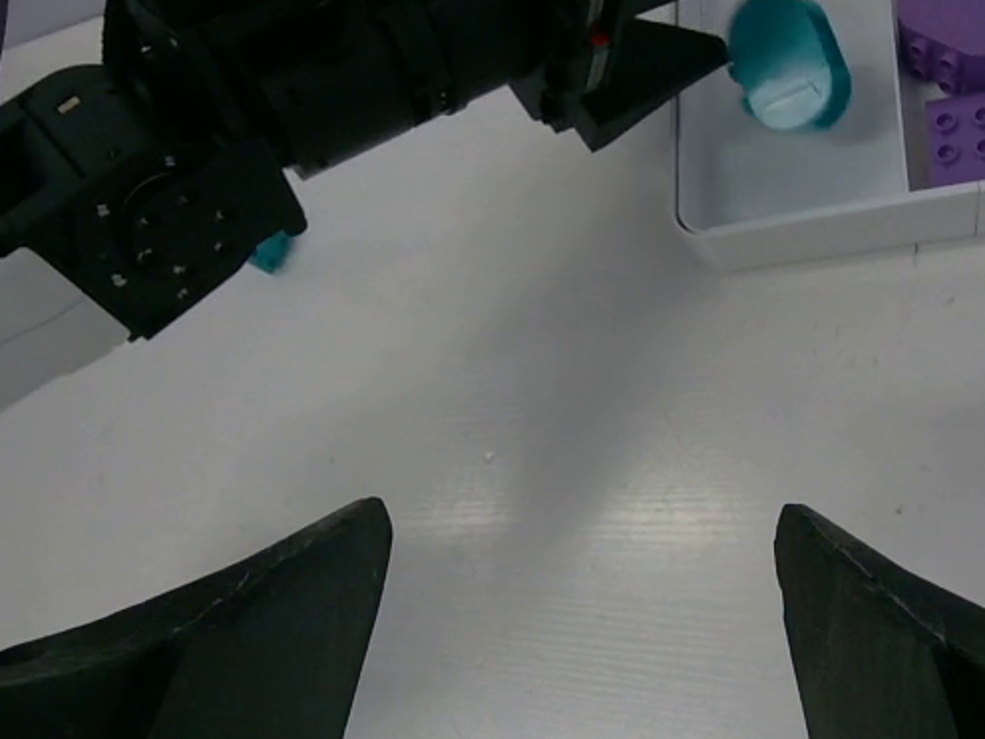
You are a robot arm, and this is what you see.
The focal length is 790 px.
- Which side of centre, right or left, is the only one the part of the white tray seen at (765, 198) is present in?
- Right.
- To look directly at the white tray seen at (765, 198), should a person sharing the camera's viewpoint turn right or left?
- Right.
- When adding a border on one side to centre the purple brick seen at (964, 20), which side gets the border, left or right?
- Right.
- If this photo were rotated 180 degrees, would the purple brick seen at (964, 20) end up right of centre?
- No.
